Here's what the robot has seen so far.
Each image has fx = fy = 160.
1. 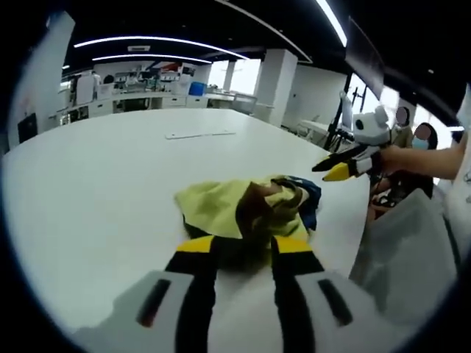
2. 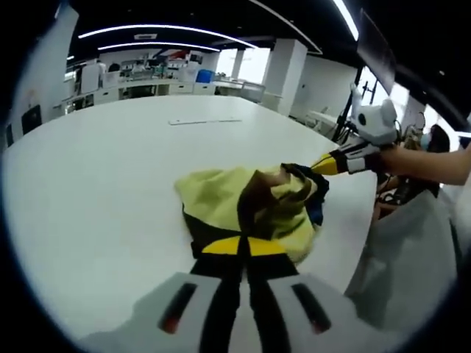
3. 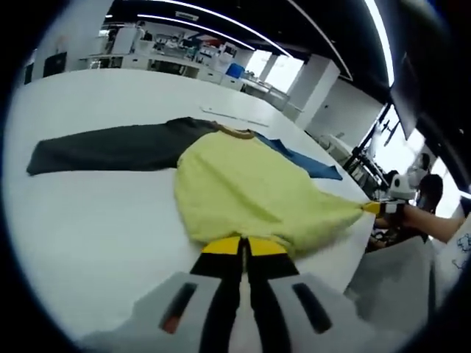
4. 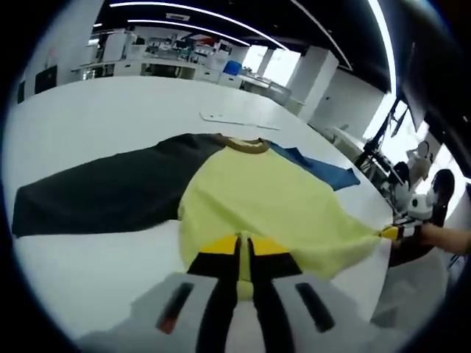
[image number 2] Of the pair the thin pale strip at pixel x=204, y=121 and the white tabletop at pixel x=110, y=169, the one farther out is the thin pale strip.
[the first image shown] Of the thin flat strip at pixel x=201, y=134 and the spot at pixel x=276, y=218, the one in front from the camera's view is the spot at pixel x=276, y=218.
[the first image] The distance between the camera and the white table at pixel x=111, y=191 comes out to 21.1 centimetres.
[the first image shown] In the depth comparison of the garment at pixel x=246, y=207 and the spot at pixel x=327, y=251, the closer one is the garment at pixel x=246, y=207.
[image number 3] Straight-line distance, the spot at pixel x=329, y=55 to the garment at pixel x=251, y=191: 504.9 centimetres.
